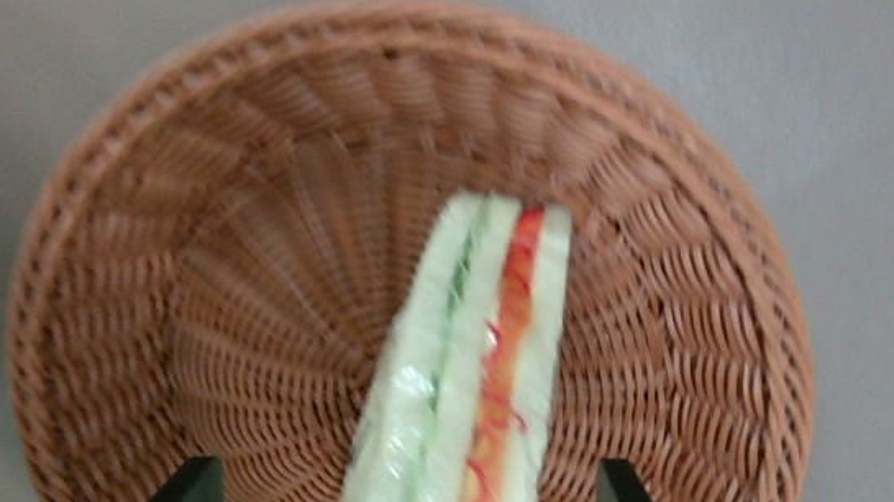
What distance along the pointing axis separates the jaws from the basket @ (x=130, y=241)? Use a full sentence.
Along the tool axis, the basket @ (x=130, y=241) sits beyond the tool tip by 9.1 centimetres.
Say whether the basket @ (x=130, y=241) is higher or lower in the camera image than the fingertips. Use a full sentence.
The basket @ (x=130, y=241) is higher in the camera image.
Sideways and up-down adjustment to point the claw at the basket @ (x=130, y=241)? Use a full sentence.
To face the basket @ (x=130, y=241) head-on, the hand should translate 11.6 centimetres to the left and 4.7 centimetres up.
